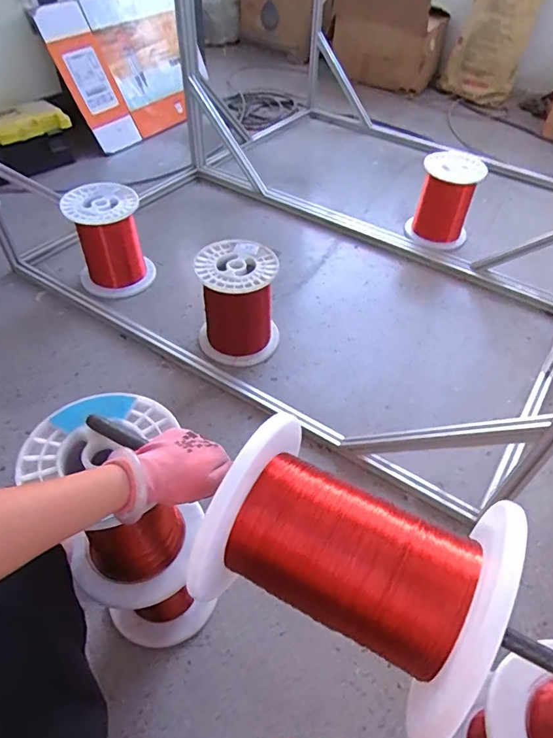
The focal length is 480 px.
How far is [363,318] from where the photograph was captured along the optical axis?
4.454ft

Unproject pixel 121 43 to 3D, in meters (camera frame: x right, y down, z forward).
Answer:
(-0.669, -1.409, 2.207)

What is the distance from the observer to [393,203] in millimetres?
1846

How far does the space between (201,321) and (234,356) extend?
0.589 feet

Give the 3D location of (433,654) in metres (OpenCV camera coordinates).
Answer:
(0.124, 0.225, 0.356)

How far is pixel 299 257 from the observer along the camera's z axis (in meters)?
1.55

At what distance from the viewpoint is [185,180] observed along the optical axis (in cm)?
187.1

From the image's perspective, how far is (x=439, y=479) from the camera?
1014 mm

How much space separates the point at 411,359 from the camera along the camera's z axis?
4.152 feet

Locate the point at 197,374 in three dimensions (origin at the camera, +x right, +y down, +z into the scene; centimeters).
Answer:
(-19.6, 1.6, 119.1)

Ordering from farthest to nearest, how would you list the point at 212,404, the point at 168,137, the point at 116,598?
the point at 168,137 → the point at 212,404 → the point at 116,598

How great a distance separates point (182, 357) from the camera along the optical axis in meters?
1.22

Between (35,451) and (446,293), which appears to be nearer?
(35,451)

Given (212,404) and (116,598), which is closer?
(116,598)

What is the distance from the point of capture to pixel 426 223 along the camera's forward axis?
1611 mm

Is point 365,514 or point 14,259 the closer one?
point 365,514

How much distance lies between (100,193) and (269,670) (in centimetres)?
119.6

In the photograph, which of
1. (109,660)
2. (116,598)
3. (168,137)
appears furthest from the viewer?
(168,137)

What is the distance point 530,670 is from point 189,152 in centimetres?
187.5

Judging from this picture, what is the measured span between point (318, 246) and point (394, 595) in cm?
137.2

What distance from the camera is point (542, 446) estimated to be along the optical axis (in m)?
0.71

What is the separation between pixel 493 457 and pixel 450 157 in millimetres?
974

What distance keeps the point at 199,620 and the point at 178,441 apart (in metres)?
0.48
